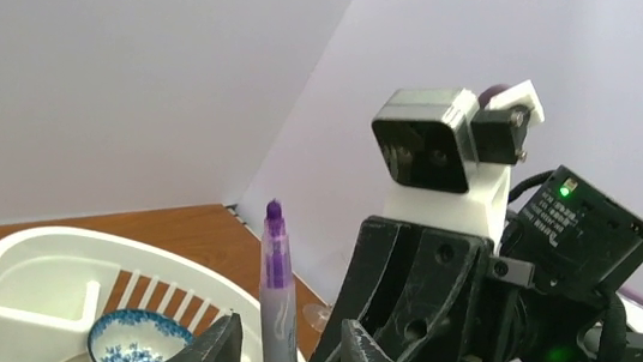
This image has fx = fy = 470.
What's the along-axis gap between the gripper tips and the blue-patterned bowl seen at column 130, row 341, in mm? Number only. 185
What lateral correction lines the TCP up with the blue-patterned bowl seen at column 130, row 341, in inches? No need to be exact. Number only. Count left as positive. +8
